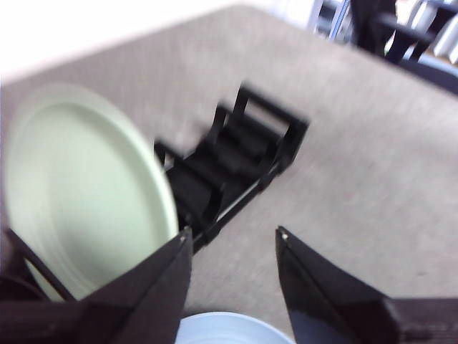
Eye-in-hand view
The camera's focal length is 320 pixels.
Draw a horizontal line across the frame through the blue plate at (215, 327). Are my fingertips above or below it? In the frame, the fingertips are above the blue plate at (215, 327).
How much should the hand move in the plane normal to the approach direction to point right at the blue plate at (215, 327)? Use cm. The alignment correction needed for the blue plate at (215, 327) in the gripper frame is 1.8 cm to the left and 17.9 cm down.
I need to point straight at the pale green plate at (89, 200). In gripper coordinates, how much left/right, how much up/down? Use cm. It's 12.8 cm to the left and 5.2 cm down in the gripper's frame.
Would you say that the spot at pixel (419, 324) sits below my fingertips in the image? Yes.
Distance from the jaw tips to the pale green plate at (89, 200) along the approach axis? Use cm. 14.6 cm from the fingertips.
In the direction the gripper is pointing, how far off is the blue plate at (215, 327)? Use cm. 12.8 cm forward.
